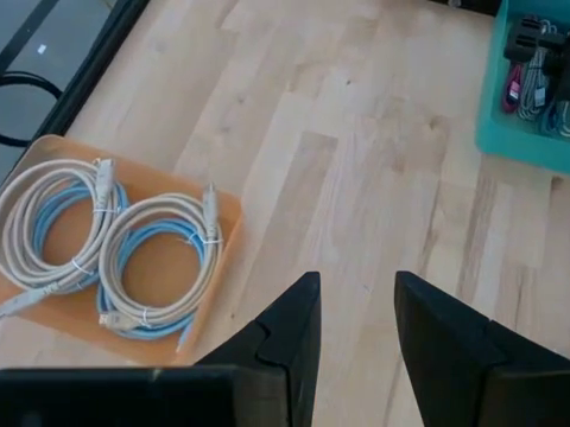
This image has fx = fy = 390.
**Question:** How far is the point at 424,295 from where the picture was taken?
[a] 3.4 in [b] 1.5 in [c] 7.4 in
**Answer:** a

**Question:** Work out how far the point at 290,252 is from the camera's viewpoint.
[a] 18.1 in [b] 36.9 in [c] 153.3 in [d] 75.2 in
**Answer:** a

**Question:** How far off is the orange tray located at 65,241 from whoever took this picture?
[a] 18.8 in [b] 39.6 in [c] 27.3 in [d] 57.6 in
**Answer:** a

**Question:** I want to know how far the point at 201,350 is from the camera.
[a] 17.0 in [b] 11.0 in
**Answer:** a

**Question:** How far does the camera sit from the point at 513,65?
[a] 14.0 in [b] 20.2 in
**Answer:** b

